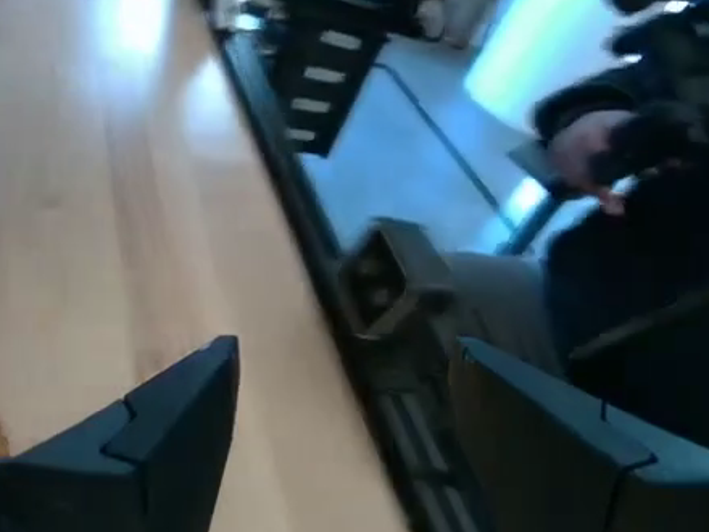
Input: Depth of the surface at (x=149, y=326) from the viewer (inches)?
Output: Maybe 8.6 inches.
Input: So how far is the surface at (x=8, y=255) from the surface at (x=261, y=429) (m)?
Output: Just about 0.131 metres.
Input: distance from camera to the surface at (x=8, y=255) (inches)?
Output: About 8.2 inches.
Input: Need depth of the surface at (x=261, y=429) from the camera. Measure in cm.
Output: It's about 21.0 centimetres away.
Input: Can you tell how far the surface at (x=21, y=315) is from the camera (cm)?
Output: Somewhere near 19.3 centimetres.
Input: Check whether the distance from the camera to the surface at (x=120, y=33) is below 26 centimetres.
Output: No.
